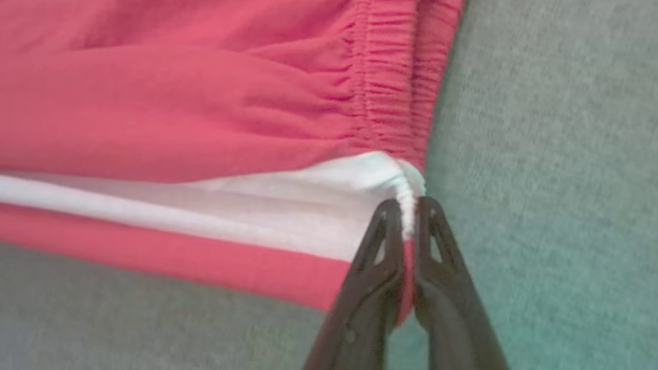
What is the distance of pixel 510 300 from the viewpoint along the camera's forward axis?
0.392 ft

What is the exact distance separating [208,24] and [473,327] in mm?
130

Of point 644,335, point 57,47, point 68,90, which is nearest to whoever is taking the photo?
point 644,335

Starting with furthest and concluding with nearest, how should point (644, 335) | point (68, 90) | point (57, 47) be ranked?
point (57, 47) > point (68, 90) > point (644, 335)

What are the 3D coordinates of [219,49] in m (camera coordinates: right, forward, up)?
(-0.034, 0.138, 0.043)

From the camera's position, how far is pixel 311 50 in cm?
12.4

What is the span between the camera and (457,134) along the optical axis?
0.430 ft

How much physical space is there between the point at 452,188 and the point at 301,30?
0.070 meters

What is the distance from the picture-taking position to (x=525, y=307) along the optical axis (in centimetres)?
11.8

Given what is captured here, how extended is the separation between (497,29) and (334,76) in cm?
6.1

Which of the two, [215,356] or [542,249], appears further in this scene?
[215,356]

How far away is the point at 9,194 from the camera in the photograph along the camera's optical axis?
0.130 meters

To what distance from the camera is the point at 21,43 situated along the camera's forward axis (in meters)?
0.167

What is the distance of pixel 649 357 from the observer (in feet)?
0.342

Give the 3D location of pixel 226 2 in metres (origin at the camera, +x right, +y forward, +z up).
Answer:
(-0.035, 0.147, 0.063)

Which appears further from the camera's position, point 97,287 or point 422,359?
point 97,287

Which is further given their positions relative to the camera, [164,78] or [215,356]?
[215,356]

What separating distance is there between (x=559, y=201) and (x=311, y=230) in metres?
0.076

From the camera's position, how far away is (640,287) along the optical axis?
107 mm

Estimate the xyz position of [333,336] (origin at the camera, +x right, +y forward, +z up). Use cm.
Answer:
(0.1, 6.8, -2.5)

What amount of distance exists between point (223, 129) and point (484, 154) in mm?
79

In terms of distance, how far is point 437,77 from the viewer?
13.0 cm

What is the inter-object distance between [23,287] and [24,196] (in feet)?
0.281
